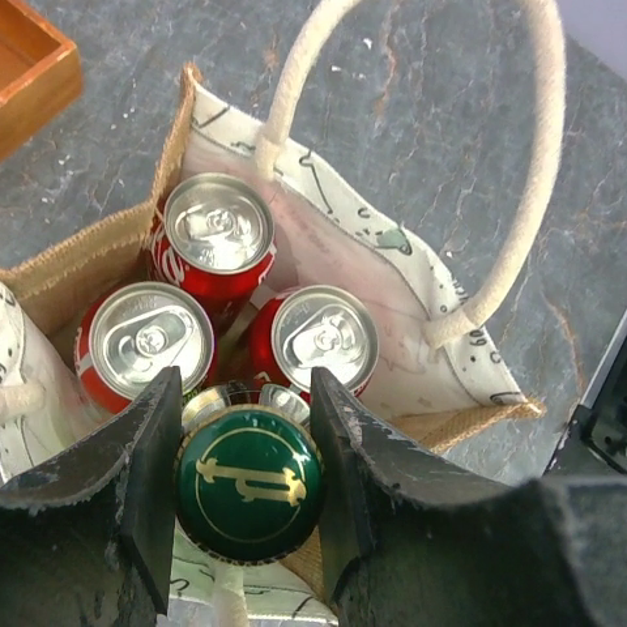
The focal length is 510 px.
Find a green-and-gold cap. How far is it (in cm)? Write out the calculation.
Location: (250, 469)
Endpoints: (250, 405), (250, 563)
Size in pixels = 563 - 405 = 158 px
Actual size ≈ 3.1 cm
Distance from the camera = focal length · actual size / size in pixels = 510 · 3.1 / 158 = 10.0 cm
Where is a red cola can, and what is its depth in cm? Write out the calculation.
Location: (148, 327)
Endpoints: (75, 358), (212, 330)
Size in pixels = √((212 - 75)² + (358 - 330)²) = 140 px
Actual size ≈ 6.0 cm
Distance from the camera = focal length · actual size / size in pixels = 510 · 6.0 / 140 = 21.9 cm
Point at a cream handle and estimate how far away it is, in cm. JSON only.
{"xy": [444, 329], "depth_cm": 22.3}
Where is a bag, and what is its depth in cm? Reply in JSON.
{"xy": [444, 384], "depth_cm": 24.2}
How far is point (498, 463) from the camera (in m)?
0.37
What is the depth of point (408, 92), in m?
0.45
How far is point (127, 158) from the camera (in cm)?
37.1
